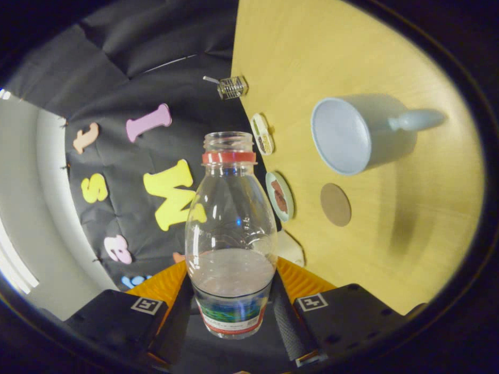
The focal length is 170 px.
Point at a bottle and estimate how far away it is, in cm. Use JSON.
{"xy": [230, 255], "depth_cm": 8.8}
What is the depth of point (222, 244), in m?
0.088
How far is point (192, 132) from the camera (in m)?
0.820
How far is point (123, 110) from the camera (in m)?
0.844
